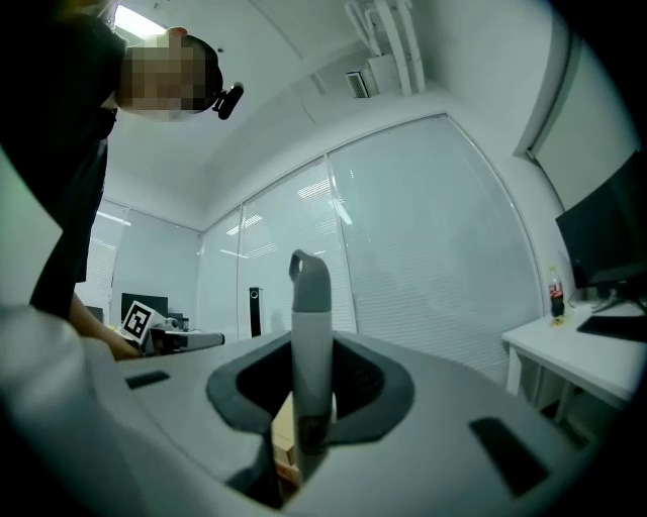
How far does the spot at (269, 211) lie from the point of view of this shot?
Around 1426mm

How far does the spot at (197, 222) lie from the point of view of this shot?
Around 2091mm

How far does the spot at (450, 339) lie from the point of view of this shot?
Around 608mm

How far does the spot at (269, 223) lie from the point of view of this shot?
Around 1390mm

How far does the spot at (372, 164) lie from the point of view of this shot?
Around 996mm

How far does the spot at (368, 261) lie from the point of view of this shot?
Around 906mm

